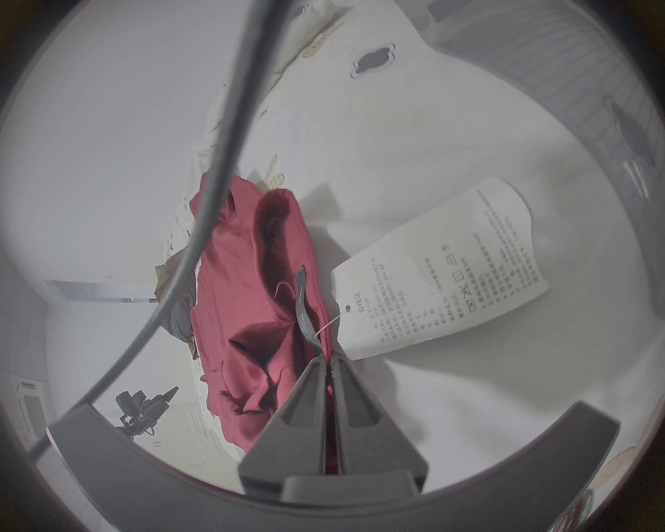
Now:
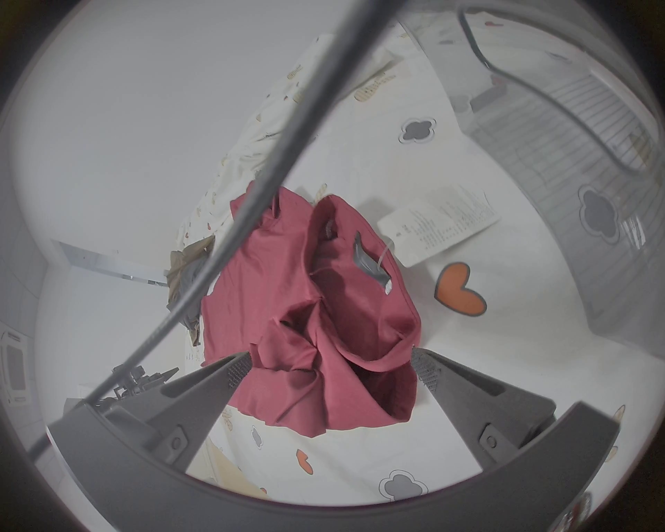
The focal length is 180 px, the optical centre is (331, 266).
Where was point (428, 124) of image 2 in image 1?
[386, 50]
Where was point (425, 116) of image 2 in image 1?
[382, 44]
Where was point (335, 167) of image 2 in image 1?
[283, 133]
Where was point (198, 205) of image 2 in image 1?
[176, 214]
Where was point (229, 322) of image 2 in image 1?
[213, 333]
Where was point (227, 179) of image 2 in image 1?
[192, 180]
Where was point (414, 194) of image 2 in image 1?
[379, 131]
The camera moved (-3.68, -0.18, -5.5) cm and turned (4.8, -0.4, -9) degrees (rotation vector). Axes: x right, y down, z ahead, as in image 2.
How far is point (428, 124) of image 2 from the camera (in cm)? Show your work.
Same point in image 1: (386, 50)
Lens distortion: too large to triangulate
Depth by eye ≈ 15.6 cm
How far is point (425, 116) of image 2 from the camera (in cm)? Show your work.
Same point in image 1: (382, 44)
Lens distortion: too large to triangulate
Depth by eye ≈ 15.9 cm
